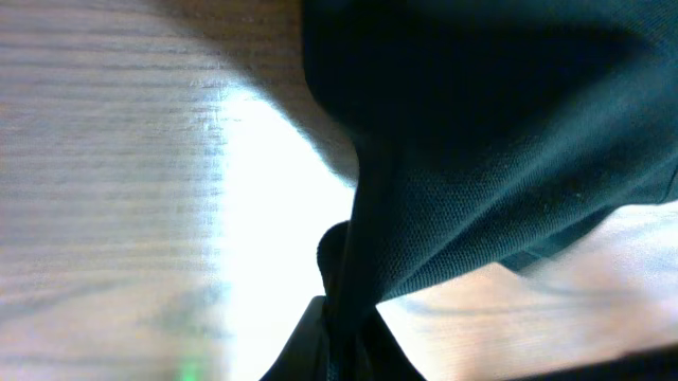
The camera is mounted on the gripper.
jaw tips to the black fabric near [502, 104] forward along the gripper's pointing direction:
1.5in
the black fabric near [502, 104] side relative to gripper (left/right):
right
Image-frame vertical shift to point the fingers at the black fabric near [502, 104]:
up
